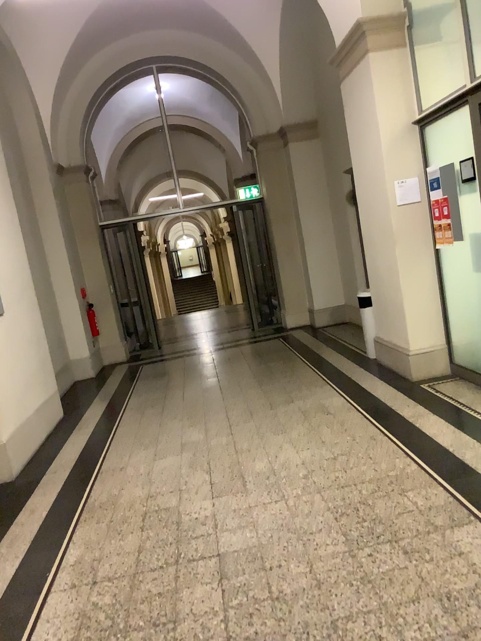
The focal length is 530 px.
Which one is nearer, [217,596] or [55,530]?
[217,596]

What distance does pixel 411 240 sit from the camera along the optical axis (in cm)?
457

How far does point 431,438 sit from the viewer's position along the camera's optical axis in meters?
3.41

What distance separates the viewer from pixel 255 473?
3.36 meters

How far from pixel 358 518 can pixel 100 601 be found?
126cm

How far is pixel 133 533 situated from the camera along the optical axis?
2.89 m

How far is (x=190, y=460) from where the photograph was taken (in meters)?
3.75

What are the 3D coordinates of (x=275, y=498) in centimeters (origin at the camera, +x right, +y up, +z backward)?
(20, -103, -298)

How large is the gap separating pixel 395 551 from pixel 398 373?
2.79 metres

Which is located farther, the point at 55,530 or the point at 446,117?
the point at 446,117

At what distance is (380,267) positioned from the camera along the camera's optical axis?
4.89 metres

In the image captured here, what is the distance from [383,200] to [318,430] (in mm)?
2078

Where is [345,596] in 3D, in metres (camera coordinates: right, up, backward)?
(0.42, -1.11, -2.10)

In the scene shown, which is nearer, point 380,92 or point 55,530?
point 55,530

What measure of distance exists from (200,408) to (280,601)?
9.45 feet

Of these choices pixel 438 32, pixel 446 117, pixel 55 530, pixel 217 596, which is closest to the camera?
pixel 217 596

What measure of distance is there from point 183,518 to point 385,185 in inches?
125

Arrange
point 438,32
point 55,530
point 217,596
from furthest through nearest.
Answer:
point 438,32 → point 55,530 → point 217,596

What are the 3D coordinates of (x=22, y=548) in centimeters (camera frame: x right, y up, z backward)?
(-119, -129, -292)

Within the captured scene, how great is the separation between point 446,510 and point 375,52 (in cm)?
360

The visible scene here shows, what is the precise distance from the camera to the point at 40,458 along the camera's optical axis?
4.29 metres

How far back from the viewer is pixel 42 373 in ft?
16.4

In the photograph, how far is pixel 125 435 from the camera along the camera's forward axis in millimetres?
4508
